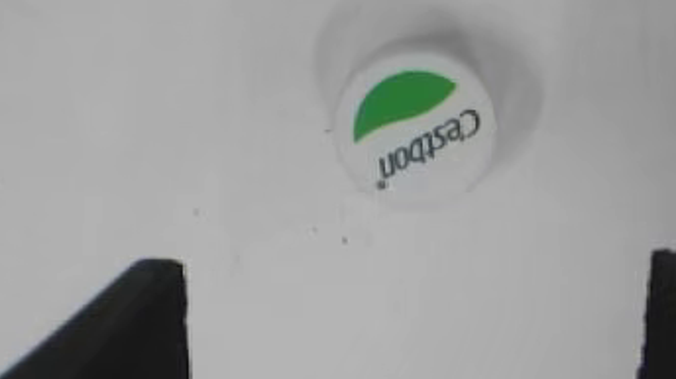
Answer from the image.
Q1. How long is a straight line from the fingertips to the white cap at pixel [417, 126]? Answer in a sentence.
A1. The gap between the jaw tips and the white cap at pixel [417, 126] is about 0.057 m.

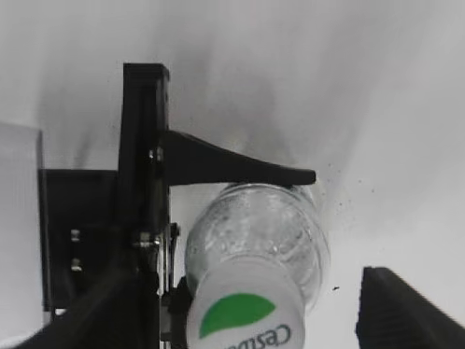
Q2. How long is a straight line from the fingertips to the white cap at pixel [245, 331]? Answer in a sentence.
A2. The gap between the jaw tips and the white cap at pixel [245, 331] is about 0.007 m.

